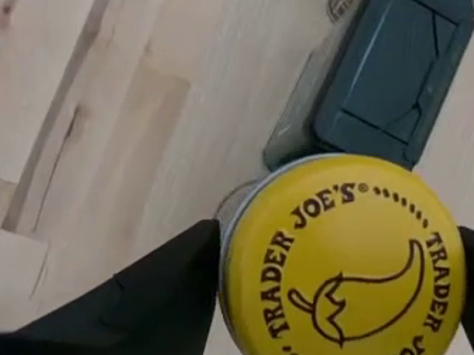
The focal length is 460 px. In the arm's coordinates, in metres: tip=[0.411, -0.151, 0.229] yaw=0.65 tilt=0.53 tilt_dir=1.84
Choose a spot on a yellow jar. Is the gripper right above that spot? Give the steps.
Yellow jar: pixel (342, 278)
Spot straight below the gripper: (338, 243)
Gap right in the image ≈ -0.007 m
Gap up in the image ≈ -0.006 m
Image right, in the arm's axes = (cos(yaw), sin(yaw)) = (cos(0.65), sin(0.65)) = (0.796, 0.605)
Image up, in the arm's axes = (-sin(yaw), cos(yaw)) = (-0.605, 0.796)
Move = gap right × image right + gap up × image up = -0.007 × (0.796, 0.605) + (-0.006) × (-0.605, 0.796) = (-0.002, -0.009) m
Target = tip + move = (0.411, -0.151) + (-0.002, -0.009) = (0.409, -0.160) m
Length of the move = √((-0.002)² + (-0.009)²) = 0.009 m
Lined up (within 0.02 m)? 0.009 < 0.02, so yes
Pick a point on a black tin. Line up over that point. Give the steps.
Black tin: pixel (394, 57)
Spot straight below the gripper: (338, 243)
Gap right in the image ≈ 0.017 m
Gap up in the image ≈ 0.049 m
Image right, in the arm's axes = (cos(yaw), sin(yaw)) = (cos(0.65), sin(0.65)) = (0.796, 0.605)
Image up, in the arm's axes = (-sin(yaw), cos(yaw)) = (-0.605, 0.796)
Move = gap right × image right + gap up × image up = 0.017 × (0.796, 0.605) + 0.049 × (-0.605, 0.796) = (-0.016, 0.049) m
Target = tip + move = (0.411, -0.151) + (-0.016, 0.049) = (0.395, -0.102) m
Length of the move = √((-0.016)² + 0.049²) = 0.052 m
Already lined up (within 0.02 m)? 0.052 ≥ 0.02, so no
